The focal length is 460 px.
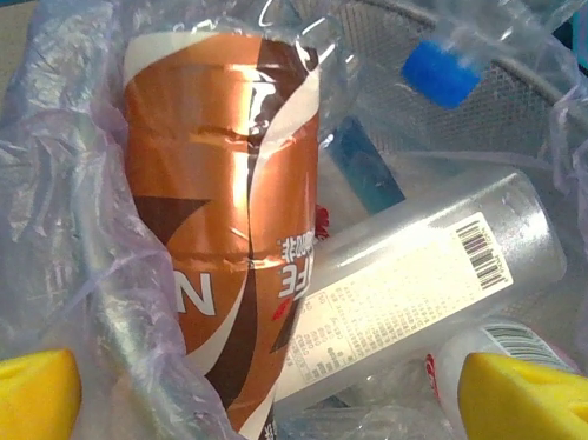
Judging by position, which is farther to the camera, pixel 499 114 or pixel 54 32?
pixel 499 114

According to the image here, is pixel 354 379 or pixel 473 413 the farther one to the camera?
pixel 354 379

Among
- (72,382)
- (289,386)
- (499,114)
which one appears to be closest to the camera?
(72,382)

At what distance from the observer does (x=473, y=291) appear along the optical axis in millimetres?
186

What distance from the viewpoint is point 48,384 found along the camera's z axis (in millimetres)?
80

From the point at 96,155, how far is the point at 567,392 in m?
0.097

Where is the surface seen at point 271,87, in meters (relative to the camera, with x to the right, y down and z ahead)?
(-0.006, -0.034, 0.116)

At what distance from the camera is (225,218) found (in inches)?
4.63

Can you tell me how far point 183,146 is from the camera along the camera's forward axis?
0.373 feet

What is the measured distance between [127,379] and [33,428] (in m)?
0.017

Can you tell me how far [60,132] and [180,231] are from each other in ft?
0.123

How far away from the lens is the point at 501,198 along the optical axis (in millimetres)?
193

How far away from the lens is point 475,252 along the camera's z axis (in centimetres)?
18.7

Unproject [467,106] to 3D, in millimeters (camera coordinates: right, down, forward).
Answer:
(99, -65, 268)

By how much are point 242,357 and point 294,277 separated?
27mm

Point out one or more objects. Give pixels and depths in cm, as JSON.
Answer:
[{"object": "white-labelled bottle", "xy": [415, 292], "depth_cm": 18.4}, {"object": "brown bottle label", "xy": [220, 198], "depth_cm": 11.6}, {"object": "brown-labelled bottle", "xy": [220, 221], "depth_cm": 11.8}]

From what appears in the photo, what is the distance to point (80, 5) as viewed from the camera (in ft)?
0.377

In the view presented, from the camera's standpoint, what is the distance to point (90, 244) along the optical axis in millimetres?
89
